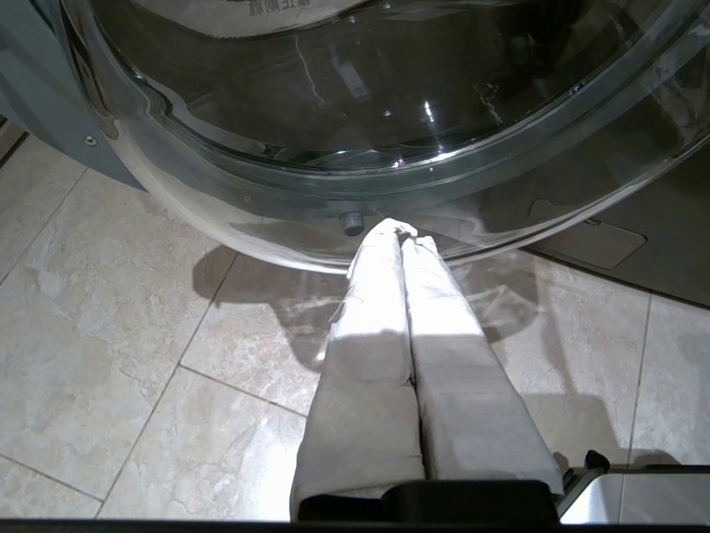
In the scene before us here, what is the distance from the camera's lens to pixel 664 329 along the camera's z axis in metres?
0.747

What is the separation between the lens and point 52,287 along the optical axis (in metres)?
0.761

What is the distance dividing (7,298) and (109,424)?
27.6 centimetres

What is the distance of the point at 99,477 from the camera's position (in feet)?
2.141

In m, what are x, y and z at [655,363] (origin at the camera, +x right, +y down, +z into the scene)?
(0.454, 0.147, 0.725)

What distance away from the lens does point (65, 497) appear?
64.2 cm

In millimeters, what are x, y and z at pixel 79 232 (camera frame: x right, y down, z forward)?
(-458, -57, 800)

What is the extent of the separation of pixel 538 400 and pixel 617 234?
10.36 inches

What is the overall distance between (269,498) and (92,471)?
9.76 inches

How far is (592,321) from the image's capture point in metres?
0.755

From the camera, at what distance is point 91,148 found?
34.6cm

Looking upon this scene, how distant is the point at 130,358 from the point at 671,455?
2.597 ft

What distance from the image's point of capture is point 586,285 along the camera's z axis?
77.9 centimetres

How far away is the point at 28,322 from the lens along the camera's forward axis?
2.427 ft

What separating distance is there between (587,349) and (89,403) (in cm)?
74.4

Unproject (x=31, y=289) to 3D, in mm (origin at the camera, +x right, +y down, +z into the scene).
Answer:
(-513, 36, 760)

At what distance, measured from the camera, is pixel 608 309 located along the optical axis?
0.761 metres

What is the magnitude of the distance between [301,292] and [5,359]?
0.452 metres
